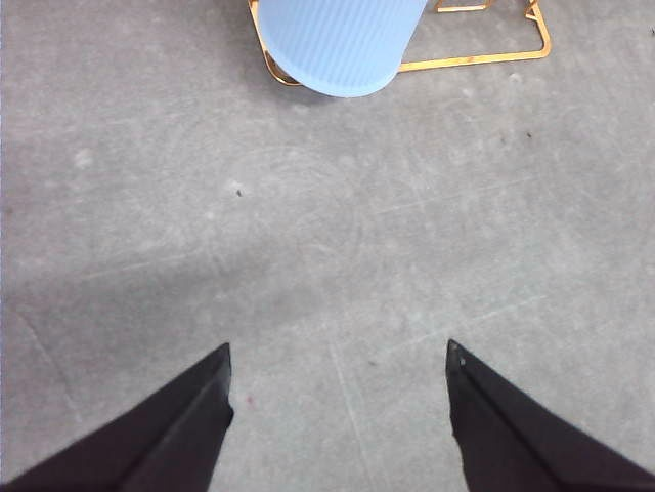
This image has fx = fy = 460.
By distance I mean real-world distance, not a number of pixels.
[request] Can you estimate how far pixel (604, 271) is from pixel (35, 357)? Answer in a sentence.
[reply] Taking depth into account, pixel (35, 357) and pixel (604, 271) are 35 centimetres apart.
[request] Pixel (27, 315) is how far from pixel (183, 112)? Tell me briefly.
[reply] The straight-line distance between pixel (183, 112) and pixel (27, 315) is 13 centimetres.
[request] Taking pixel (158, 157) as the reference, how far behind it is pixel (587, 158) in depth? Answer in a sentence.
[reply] The depth of pixel (587, 158) exceeds that of pixel (158, 157) by 10 centimetres.
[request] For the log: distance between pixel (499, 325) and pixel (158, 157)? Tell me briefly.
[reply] Between pixel (499, 325) and pixel (158, 157), the distance is 23 centimetres.
